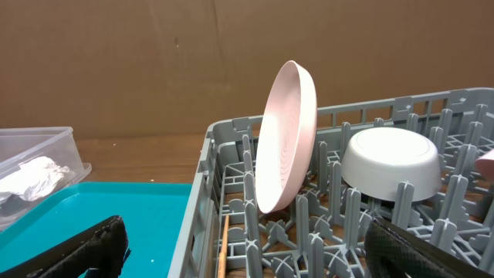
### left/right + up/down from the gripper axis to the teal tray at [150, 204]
Left by 15.9 centimeters; down by 20.1 centimeters.

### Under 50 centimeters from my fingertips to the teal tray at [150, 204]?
Yes.

